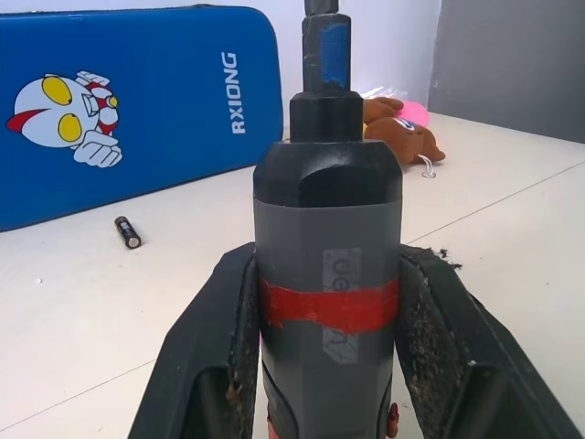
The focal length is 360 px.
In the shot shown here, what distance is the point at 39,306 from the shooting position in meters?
0.254

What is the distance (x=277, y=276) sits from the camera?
0.254 feet

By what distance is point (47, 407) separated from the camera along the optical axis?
7.29 inches

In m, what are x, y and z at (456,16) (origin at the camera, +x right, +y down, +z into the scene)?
(0.328, -0.410, 0.712)

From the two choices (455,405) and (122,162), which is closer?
(455,405)

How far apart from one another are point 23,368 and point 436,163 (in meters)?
0.462

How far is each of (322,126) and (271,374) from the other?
59 mm

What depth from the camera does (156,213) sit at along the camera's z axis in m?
0.374

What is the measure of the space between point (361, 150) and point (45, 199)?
0.383 metres

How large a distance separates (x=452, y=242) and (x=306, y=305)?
0.868 feet

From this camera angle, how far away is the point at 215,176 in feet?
1.483

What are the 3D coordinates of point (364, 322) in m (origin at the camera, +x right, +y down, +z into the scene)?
(0.015, 0.021, 0.076)

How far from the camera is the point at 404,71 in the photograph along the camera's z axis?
2.430 ft

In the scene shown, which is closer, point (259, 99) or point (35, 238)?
point (35, 238)

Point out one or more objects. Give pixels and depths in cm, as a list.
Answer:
- electric screwdriver [326,237]: 7.2 cm

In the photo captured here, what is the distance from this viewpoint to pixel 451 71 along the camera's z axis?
29.50 inches

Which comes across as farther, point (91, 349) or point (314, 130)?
point (91, 349)

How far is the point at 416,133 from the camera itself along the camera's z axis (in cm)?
44.6
